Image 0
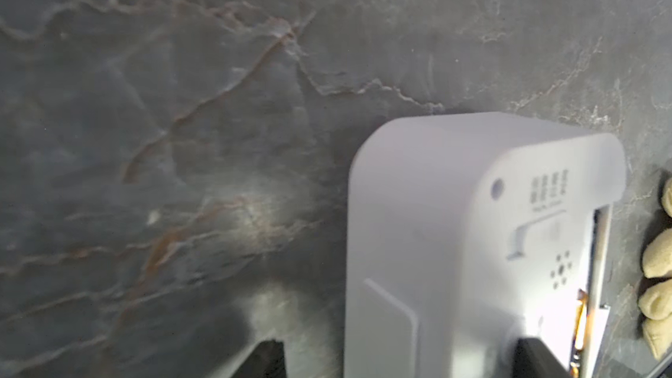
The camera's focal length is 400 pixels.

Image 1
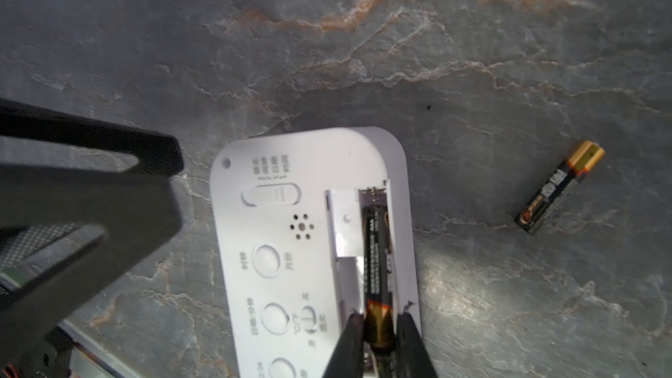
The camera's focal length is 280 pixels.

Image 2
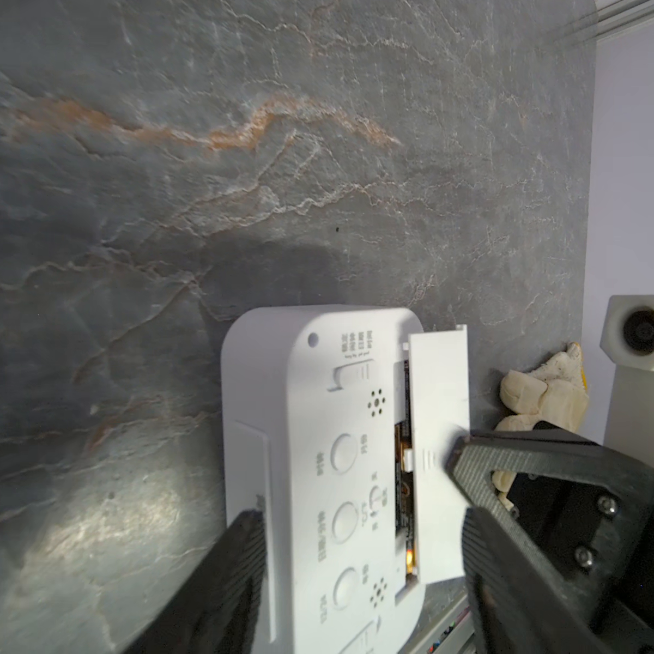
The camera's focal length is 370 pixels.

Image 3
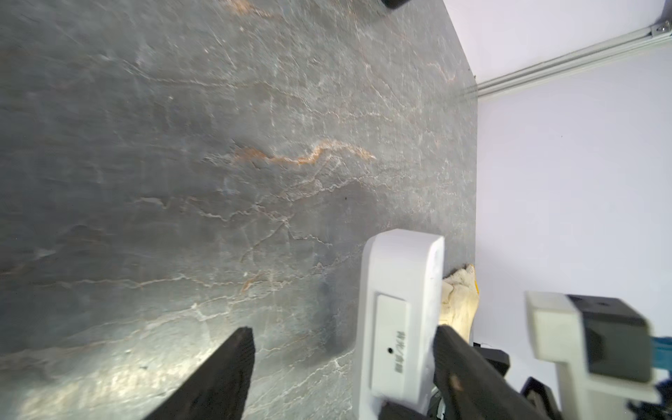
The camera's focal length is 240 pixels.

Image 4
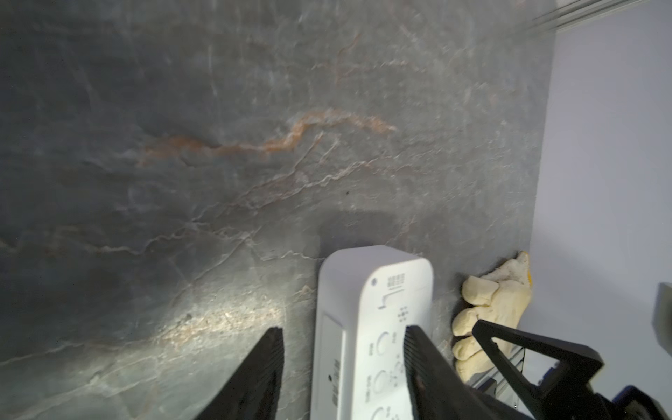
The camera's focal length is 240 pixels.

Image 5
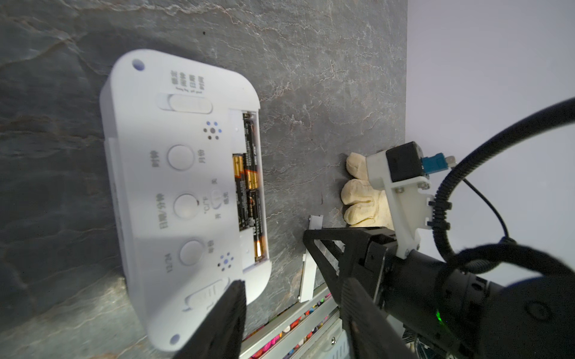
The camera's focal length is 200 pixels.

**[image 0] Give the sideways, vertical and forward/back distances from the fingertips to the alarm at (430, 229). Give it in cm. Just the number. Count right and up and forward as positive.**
0.8, 3.6, 0.2

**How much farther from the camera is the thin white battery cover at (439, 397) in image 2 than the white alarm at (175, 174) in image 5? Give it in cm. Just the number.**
3.8

